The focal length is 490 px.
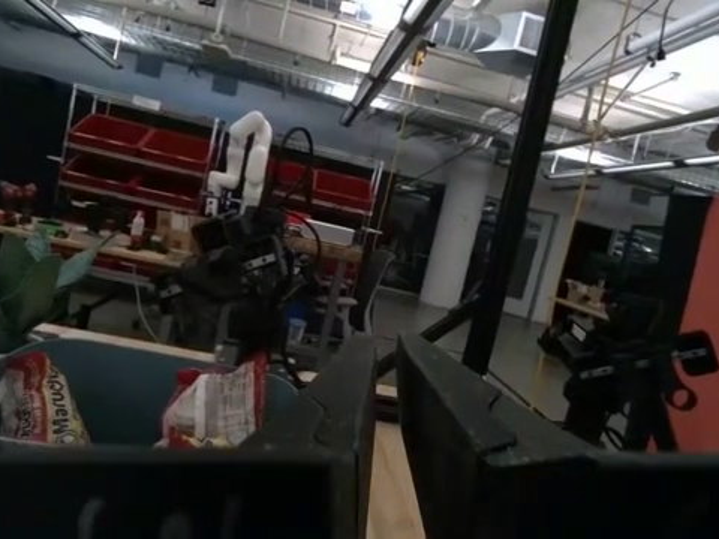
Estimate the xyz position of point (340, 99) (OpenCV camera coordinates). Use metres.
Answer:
(-0.187, -1.700, 4.861)

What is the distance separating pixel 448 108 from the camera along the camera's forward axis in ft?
15.783

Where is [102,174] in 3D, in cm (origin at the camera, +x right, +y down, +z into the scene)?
(-193.2, -71.5, 359.9)

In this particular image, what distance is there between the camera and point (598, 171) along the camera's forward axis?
500.7 centimetres

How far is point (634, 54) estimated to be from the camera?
3.560 meters

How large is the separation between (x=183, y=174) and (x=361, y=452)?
12.836ft

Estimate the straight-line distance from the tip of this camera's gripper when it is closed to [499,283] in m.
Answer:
0.707

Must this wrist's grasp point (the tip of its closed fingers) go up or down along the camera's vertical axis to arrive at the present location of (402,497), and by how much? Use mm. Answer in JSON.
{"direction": "down", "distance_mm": 251}

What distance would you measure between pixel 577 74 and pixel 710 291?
237.1 centimetres

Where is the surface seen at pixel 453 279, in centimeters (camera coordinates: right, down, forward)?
(99.1, 10.5, 516.6)

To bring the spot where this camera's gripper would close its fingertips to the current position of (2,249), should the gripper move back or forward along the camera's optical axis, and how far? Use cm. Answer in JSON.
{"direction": "forward", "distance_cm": 41.1}

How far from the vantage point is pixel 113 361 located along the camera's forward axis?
0.519 meters

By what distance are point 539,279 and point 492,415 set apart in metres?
5.293

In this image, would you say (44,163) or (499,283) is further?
(44,163)

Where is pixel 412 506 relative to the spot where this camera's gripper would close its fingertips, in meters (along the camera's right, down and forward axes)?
(0.054, 0.256, 0.450)

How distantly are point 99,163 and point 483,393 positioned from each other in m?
4.114

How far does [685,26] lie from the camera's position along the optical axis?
318.2cm

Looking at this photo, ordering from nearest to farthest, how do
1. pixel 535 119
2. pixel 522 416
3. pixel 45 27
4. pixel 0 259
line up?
pixel 522 416 < pixel 0 259 < pixel 535 119 < pixel 45 27

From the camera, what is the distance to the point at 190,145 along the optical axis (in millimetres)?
3855

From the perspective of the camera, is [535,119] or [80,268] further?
[535,119]

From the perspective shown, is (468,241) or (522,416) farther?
(468,241)

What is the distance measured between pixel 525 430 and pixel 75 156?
4204 mm

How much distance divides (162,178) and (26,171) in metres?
0.950

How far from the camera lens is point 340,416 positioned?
6.7cm

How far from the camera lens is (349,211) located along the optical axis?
4.466 m

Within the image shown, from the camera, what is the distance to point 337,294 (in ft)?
11.100

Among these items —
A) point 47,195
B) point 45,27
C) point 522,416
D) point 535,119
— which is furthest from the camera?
point 45,27
